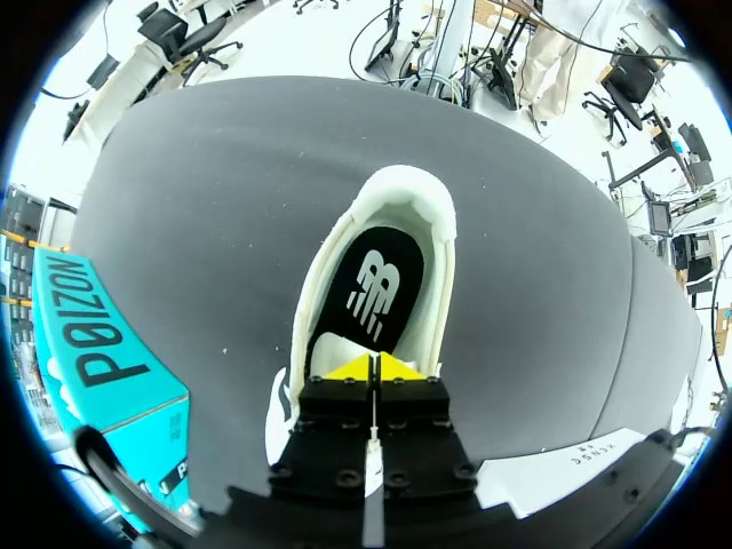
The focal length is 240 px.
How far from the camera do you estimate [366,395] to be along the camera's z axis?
0.250ft

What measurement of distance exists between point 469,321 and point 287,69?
130.7 cm

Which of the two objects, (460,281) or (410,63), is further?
(410,63)

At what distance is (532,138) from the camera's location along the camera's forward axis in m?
1.07

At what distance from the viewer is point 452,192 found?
21.9 cm

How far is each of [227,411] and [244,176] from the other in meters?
0.26

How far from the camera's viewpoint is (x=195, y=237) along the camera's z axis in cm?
21.4

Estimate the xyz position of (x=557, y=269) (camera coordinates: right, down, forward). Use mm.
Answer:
(207, 0, 210)

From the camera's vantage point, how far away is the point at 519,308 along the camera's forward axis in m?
0.20

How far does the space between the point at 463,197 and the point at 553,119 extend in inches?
71.20

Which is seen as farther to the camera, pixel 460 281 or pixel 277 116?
pixel 277 116

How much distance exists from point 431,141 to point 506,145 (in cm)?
9.8

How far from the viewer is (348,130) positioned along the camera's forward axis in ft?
0.75

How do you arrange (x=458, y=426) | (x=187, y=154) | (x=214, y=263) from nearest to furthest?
(x=458, y=426)
(x=214, y=263)
(x=187, y=154)

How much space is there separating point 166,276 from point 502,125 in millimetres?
455

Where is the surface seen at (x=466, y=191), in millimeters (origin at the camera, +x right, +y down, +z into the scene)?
(95, -78, 220)

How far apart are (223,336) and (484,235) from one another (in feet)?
0.90

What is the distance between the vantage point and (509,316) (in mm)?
203

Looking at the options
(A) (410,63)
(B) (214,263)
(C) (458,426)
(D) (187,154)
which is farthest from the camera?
(A) (410,63)

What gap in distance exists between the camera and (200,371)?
195mm

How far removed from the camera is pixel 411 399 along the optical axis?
7.3 centimetres

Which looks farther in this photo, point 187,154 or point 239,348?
point 187,154

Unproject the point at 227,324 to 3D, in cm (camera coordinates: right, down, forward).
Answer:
(-14.2, 5.4, 20.2)
